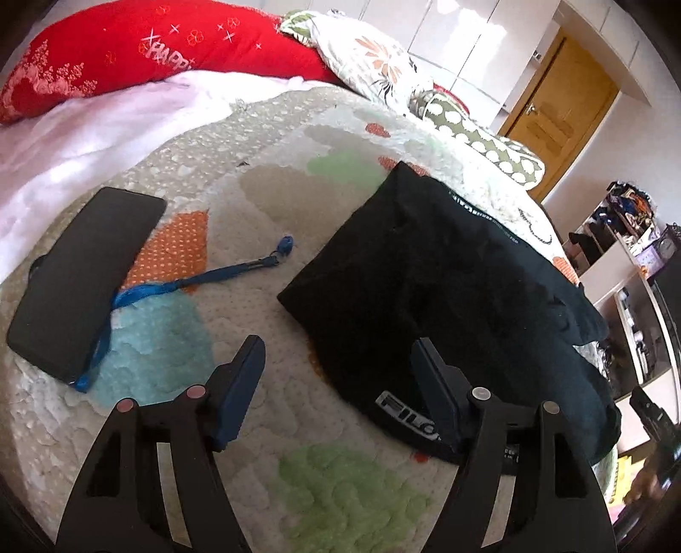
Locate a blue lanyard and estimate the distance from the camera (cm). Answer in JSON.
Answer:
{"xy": [204, 281], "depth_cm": 14.9}

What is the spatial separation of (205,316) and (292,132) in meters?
0.283

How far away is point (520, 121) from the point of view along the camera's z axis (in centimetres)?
187.0

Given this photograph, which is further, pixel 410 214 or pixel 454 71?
pixel 454 71

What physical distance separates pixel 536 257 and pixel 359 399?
1.148 ft

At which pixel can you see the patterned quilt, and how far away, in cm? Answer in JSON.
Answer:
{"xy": [264, 213], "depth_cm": 20.6}

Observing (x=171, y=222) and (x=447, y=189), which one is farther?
(x=447, y=189)

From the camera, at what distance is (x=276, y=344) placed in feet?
0.472

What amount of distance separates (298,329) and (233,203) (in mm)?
124

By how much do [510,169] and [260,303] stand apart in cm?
75.5

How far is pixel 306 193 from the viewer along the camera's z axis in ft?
0.784

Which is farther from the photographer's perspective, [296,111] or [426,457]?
[296,111]

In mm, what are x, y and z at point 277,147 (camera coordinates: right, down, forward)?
(-71, -155, 279)

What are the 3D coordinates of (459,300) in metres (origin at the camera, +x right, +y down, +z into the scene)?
(0.101, 0.018, 0.199)

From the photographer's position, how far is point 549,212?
7.461 feet

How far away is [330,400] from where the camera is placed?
13.3 cm

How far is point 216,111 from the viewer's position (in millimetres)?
291

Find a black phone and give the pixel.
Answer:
(85, 277)

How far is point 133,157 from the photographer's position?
196 millimetres

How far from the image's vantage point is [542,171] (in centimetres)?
54.5
